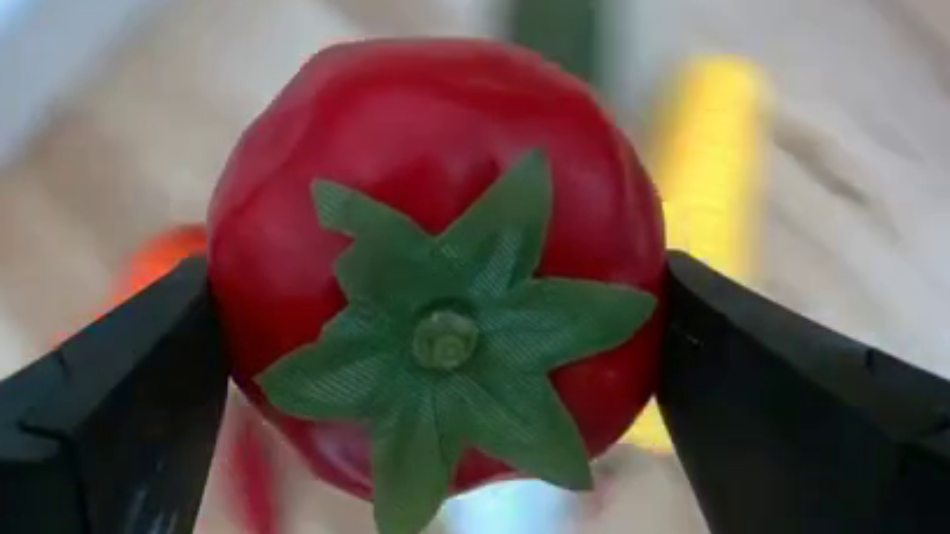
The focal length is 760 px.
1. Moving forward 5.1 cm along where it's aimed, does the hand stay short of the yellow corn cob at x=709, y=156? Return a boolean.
true
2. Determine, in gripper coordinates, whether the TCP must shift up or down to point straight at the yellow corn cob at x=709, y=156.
down
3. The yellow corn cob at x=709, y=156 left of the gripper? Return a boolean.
false
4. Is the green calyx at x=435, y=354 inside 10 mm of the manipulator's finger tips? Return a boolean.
false
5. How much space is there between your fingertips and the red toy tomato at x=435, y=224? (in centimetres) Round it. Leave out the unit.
3
